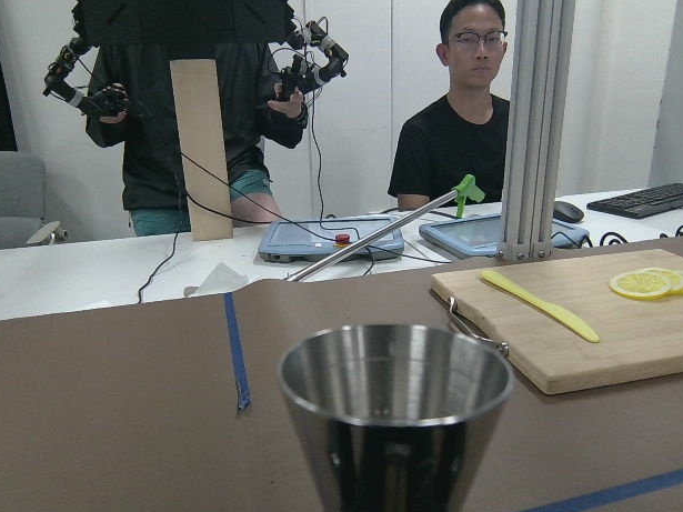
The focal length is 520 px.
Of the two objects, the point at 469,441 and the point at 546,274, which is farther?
the point at 546,274

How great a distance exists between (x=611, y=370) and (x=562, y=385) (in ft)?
0.15

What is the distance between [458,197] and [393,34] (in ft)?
5.10

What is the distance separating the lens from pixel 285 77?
1.22m

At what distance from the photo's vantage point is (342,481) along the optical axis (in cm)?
20.1

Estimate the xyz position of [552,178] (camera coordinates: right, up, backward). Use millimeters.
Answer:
(270, 100, -662)

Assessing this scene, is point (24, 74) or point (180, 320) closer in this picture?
point (180, 320)

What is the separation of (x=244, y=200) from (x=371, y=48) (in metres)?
1.37

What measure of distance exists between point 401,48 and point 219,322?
2.29 metres

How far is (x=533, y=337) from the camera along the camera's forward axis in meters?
0.46

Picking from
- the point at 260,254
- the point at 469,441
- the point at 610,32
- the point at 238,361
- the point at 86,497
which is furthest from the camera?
the point at 610,32

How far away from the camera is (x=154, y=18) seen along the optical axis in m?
1.05

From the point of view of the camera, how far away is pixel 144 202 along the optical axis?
1527 mm

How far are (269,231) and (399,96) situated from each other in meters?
1.67

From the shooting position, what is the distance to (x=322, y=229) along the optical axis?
3.789 feet

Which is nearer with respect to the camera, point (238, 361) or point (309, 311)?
point (238, 361)

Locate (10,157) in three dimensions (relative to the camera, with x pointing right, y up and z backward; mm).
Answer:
(-1239, 370, -1932)

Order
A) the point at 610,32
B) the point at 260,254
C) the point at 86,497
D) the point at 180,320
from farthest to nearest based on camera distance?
the point at 610,32 > the point at 260,254 > the point at 180,320 > the point at 86,497

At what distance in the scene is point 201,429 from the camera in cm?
37.9

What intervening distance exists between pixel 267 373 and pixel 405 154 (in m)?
1.19

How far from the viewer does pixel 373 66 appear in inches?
98.81

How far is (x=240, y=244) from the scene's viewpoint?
1.17m

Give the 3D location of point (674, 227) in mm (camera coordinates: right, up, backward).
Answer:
(783, 68, -1210)
